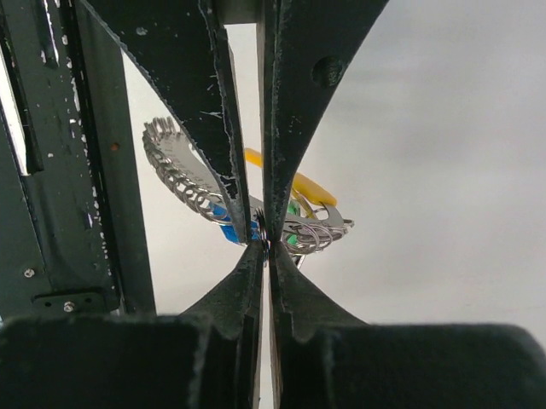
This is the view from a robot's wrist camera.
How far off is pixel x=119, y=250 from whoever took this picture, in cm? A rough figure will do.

39 centimetres

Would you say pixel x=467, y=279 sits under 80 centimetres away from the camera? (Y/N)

Y

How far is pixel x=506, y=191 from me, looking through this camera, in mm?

461 millimetres

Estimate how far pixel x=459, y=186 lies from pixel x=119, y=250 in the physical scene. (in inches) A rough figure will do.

16 inches

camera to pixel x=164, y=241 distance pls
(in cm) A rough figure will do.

39 centimetres

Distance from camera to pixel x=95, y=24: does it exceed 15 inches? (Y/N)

N

